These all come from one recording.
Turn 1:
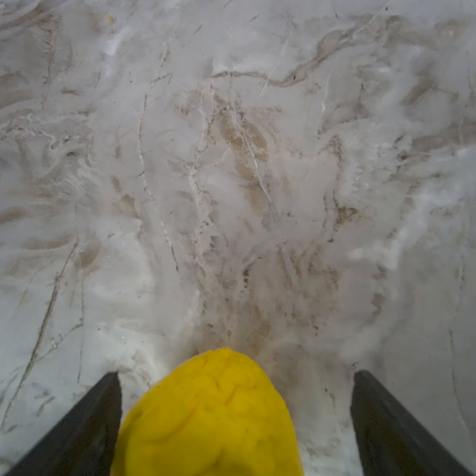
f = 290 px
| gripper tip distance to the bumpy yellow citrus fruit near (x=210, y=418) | 0.011m |
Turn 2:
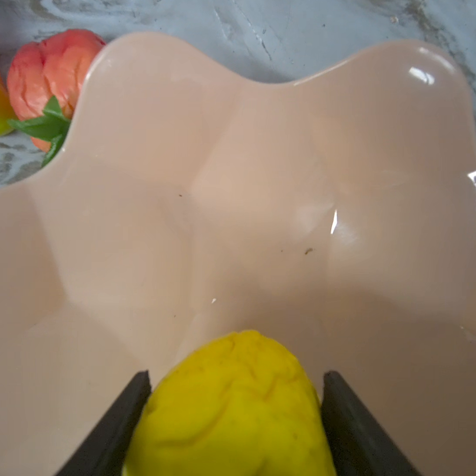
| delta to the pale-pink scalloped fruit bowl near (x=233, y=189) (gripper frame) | 0.000m to the left; 0.041m up; 0.059m forward |
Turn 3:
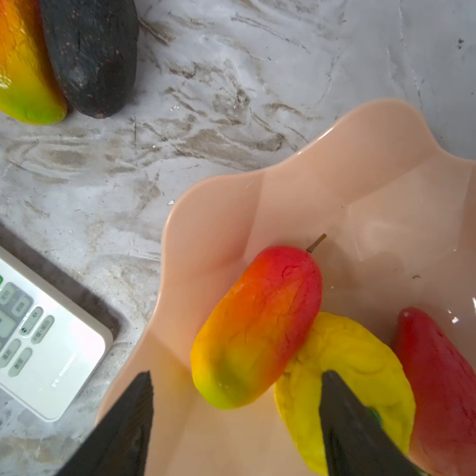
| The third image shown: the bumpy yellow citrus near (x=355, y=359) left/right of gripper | right |
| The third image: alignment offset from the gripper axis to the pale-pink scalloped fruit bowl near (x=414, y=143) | 0.086m to the right; 0.055m up |
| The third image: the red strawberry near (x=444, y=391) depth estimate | 0.141m |
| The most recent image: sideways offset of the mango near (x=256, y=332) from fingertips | 0.009m to the right |
